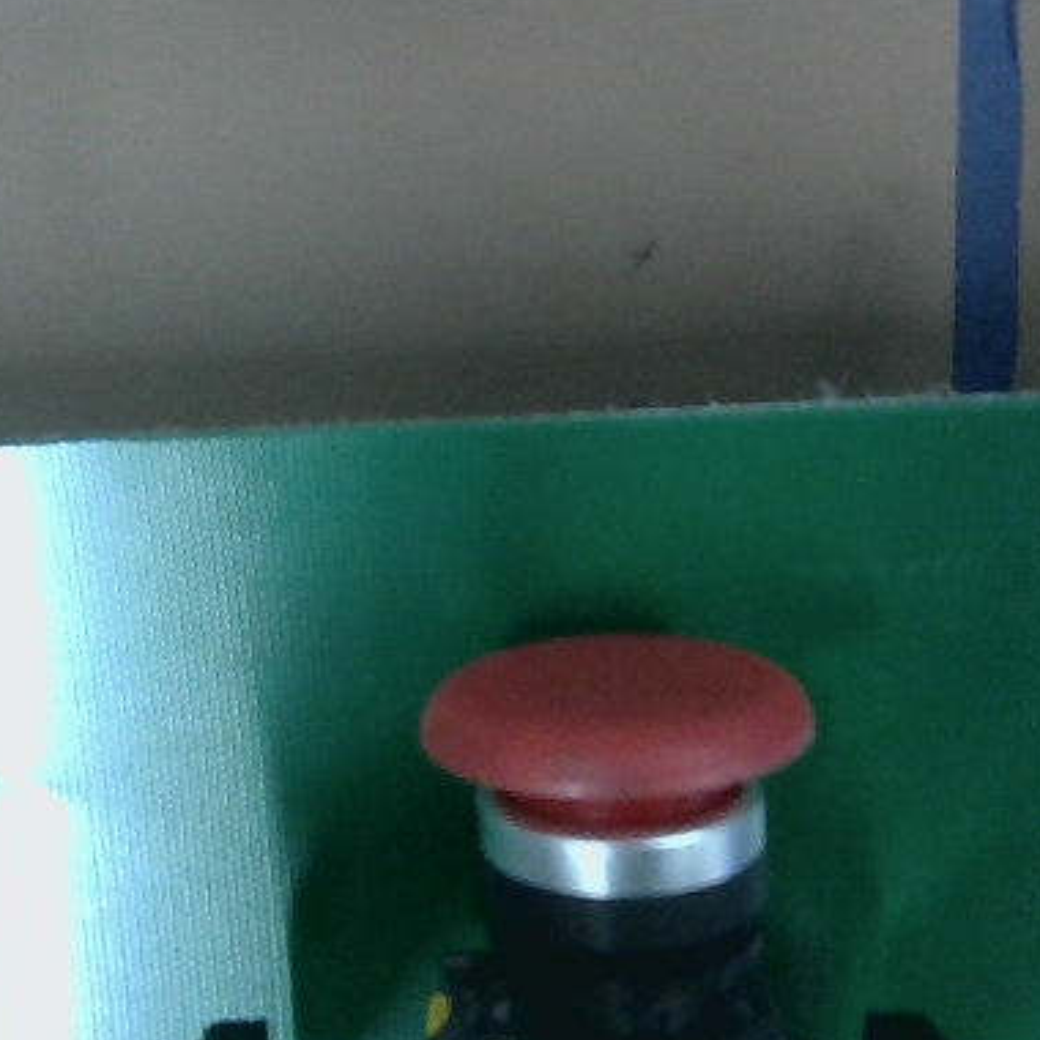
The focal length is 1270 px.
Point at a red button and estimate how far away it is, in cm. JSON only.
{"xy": [592, 729], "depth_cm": 13.1}
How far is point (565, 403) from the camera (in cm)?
21.5
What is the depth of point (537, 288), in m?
0.213
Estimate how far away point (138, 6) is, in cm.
21.0
